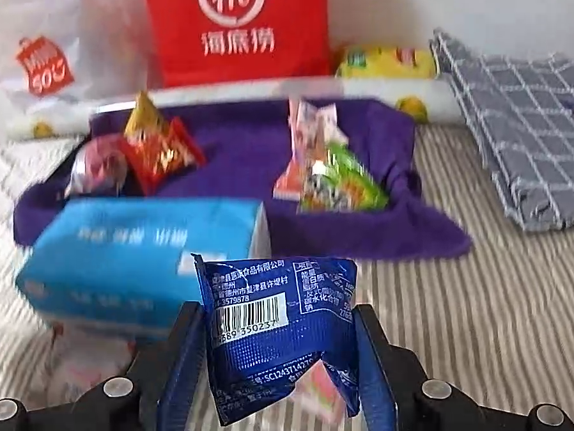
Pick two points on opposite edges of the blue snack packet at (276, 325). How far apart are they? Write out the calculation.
Physical span ≈ 4.2 cm
Endpoints: (275, 259), (279, 401)
Span in the image = sqrt((279 - 275)^2 + (401 - 259)^2) = 142 px
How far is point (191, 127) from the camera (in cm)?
44.8
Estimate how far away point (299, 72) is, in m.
0.467
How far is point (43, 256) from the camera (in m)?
0.220
